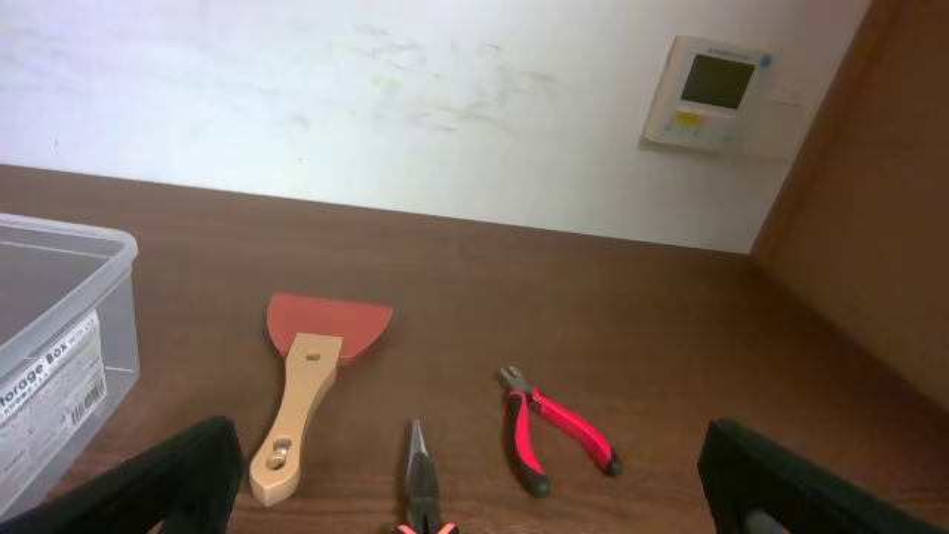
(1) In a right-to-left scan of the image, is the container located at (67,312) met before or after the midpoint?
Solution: After
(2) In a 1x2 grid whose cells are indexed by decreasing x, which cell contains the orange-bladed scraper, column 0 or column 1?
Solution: Column 1
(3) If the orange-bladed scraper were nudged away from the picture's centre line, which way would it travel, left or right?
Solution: Left
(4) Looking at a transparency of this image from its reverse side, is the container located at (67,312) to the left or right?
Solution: Right
